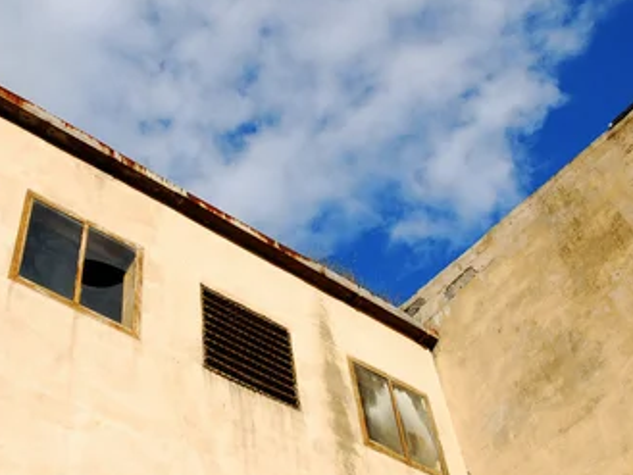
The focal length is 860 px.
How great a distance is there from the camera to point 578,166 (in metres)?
10.8

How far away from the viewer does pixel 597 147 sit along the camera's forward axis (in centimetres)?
1065

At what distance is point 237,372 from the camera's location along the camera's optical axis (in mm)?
8708

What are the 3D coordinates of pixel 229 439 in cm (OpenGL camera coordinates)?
(-81, -189, -792)

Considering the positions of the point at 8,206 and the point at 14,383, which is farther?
the point at 8,206

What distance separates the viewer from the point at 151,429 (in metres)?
7.29

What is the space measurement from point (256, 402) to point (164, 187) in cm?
276

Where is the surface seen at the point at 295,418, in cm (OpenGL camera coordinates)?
(-22, -185, -875)

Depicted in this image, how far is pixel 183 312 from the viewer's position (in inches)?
345

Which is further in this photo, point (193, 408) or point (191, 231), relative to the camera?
point (191, 231)

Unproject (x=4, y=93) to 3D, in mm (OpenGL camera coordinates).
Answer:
(-3213, 1491, -8753)

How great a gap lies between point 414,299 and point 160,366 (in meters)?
5.32

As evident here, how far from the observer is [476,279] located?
37.6 feet

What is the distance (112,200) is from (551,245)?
521 cm

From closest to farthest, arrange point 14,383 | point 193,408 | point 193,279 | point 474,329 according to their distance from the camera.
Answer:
point 14,383, point 193,408, point 193,279, point 474,329

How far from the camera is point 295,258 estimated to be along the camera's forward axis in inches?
420

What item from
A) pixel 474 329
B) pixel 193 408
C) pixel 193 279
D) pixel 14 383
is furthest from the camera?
pixel 474 329

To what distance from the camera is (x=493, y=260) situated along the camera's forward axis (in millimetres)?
11309

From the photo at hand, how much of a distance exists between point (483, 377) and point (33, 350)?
19.0 feet

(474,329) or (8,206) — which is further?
(474,329)

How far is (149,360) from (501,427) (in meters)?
4.41

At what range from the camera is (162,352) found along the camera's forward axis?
8087mm

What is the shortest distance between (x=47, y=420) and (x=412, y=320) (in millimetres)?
6049
